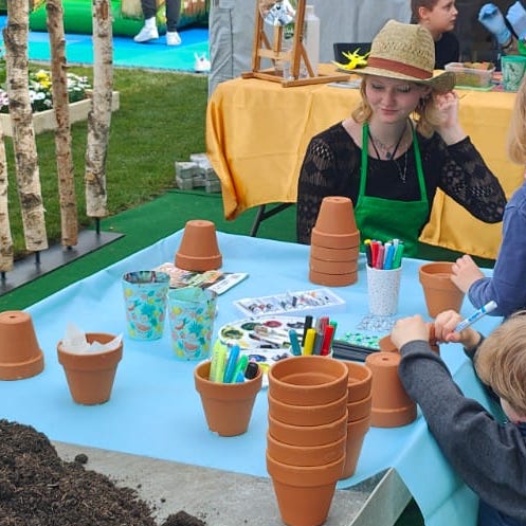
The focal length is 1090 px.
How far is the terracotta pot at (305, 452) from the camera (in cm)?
177.6
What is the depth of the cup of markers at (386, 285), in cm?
260.4
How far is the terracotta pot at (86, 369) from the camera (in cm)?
218.4
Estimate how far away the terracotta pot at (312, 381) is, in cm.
192.2
